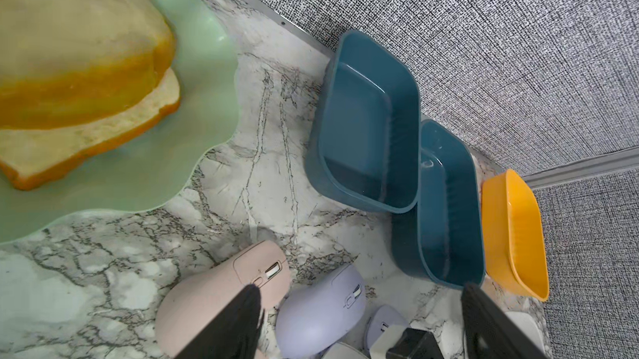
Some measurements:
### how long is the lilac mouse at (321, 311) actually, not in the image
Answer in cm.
10.2

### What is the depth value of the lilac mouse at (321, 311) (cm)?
25.9

